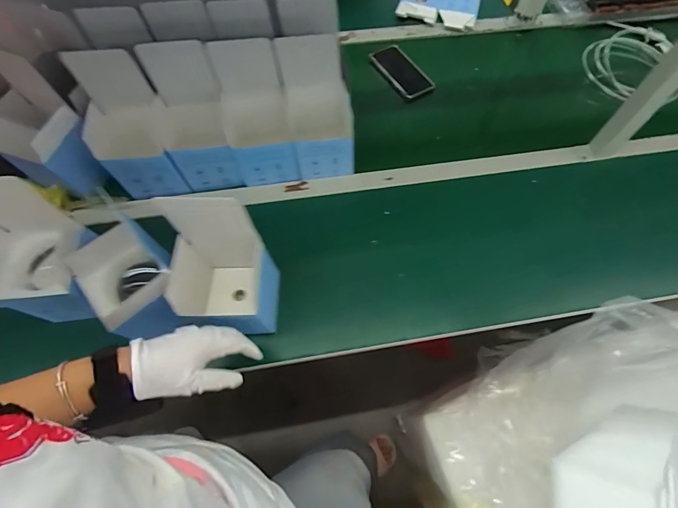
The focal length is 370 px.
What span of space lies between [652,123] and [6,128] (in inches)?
59.58

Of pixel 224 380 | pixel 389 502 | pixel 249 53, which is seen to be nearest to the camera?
pixel 224 380

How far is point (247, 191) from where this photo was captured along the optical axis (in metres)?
0.727

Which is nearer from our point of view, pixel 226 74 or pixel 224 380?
pixel 224 380

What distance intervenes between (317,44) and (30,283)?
0.544 m

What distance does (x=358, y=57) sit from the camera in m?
0.879

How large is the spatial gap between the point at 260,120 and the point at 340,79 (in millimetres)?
168

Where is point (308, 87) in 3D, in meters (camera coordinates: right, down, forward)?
(-0.050, -0.293, 0.630)

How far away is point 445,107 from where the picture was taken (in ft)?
2.836

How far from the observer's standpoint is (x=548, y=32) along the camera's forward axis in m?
0.898

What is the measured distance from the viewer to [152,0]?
0.594 meters

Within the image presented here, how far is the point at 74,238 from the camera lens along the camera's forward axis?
593mm

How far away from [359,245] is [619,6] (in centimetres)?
95.0

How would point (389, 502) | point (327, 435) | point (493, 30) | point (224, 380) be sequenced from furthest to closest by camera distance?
point (327, 435), point (389, 502), point (493, 30), point (224, 380)

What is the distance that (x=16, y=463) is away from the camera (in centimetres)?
23.1

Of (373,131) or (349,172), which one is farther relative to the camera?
(373,131)

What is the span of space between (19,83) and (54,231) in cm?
26.3

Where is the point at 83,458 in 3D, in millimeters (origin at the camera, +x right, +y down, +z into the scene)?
(-164, 132, 263)

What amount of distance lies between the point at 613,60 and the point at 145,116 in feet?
3.713

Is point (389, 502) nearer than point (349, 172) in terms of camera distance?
No

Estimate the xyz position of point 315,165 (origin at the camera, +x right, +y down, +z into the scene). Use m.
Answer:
(-0.041, -0.170, 0.693)

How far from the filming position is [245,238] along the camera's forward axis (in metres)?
0.536

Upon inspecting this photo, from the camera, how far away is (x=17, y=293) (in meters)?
0.547
